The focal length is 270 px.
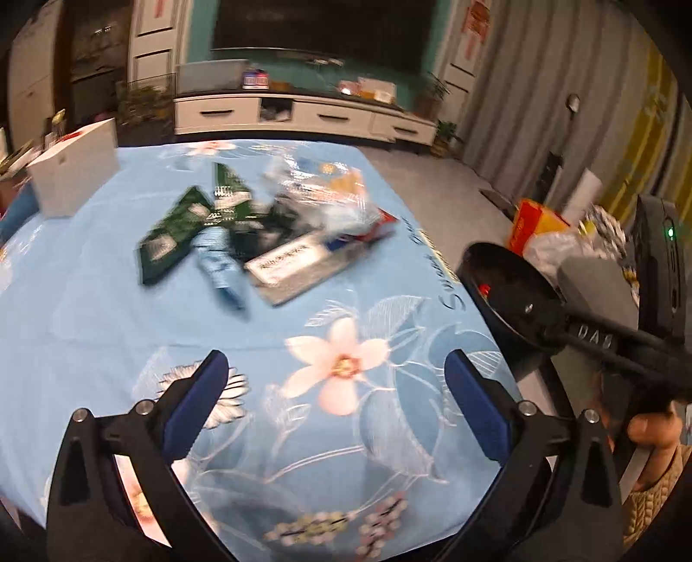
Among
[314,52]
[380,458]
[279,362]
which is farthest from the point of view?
[314,52]

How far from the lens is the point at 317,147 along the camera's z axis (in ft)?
1.827

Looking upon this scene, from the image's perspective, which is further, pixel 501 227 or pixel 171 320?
pixel 501 227

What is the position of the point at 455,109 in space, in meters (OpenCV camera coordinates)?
(1.196, -1.670, 2.046)

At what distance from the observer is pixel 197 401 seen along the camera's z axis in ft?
0.257

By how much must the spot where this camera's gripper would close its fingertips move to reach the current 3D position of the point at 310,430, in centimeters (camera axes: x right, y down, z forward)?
(-1.8, 7.8, 4.2)

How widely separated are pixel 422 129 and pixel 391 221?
208.0cm

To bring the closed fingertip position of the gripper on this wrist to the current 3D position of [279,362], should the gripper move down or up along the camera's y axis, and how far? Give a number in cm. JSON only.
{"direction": "down", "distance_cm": 3.4}

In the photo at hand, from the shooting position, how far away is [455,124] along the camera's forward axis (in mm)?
2156

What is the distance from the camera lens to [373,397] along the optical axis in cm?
20.0

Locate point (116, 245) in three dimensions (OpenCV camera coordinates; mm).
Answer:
(-280, -42, 253)

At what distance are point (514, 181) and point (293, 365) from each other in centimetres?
246.7

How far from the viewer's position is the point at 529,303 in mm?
131

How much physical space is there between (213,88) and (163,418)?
2050mm

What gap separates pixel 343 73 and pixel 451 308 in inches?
85.55

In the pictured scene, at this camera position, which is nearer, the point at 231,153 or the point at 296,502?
the point at 296,502

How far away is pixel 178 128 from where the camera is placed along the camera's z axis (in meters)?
1.407

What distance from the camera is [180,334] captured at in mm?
202

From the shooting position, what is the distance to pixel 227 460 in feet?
0.469

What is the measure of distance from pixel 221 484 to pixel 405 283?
0.269m

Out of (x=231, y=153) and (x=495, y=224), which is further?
(x=495, y=224)

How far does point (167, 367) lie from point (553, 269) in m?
1.194

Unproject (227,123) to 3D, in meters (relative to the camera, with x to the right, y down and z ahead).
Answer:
(-0.743, -1.074, 1.511)

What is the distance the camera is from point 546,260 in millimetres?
822

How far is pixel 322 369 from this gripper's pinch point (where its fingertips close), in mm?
90

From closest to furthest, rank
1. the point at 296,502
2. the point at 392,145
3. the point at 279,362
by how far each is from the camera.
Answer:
the point at 296,502, the point at 279,362, the point at 392,145

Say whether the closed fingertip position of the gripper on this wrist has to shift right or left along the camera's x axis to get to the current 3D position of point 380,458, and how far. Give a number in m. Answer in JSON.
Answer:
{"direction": "right", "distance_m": 0.035}
